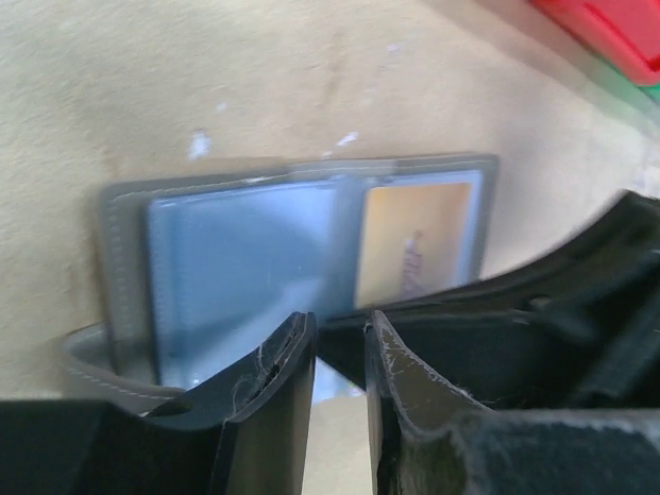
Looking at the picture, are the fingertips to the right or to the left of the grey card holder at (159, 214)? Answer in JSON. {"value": "right"}
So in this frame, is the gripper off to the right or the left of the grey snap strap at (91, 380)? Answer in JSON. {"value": "right"}
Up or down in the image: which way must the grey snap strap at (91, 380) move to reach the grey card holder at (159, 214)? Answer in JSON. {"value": "up"}
